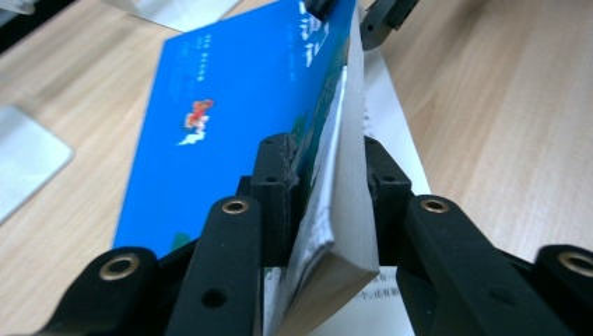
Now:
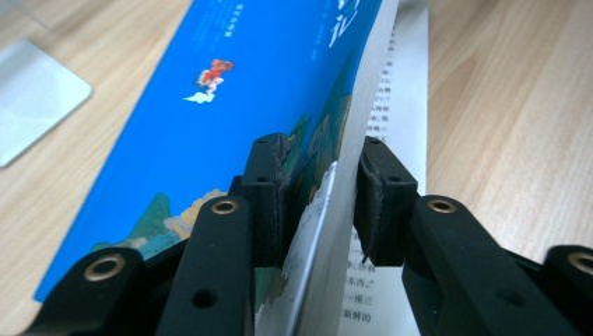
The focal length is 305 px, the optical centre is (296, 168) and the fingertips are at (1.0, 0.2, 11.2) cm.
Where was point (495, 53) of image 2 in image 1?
[453, 96]
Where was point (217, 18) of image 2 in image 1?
[187, 68]
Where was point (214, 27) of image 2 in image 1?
[187, 75]
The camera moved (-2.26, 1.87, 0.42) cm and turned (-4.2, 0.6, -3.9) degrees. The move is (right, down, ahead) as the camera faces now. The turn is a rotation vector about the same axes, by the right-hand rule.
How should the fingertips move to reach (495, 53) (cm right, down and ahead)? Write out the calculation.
Match in image 1: (453, 96)
Lens distortion: small
With the camera's turn undone = (453, 96) rotated by (4.2, -0.6, 3.9) degrees = (457, 83)
Disparity in x = 457 - 495 = -38 px
Pixels from centre = 457 - 296 = 161 px
Depth = (focal length * move right - pixels from centre * move ahead) / disparity = (305 * (-2.26) - 161 * 0.42) / (-38) = (-689.3 - 67.62) / (-38) = -756.92 / (-38) = 19.9 cm
Right of the camera ≈ 13.2 cm
Down from the camera ≈ -7.6 cm
From the fingertips = (right, down, depth) - fingertips = (13.2, -7.6, 19.9) - (1.0, 0.2, 11.2) = (12.2, -7.8, 8.7) cm
Is that point where the fingertips would close? no
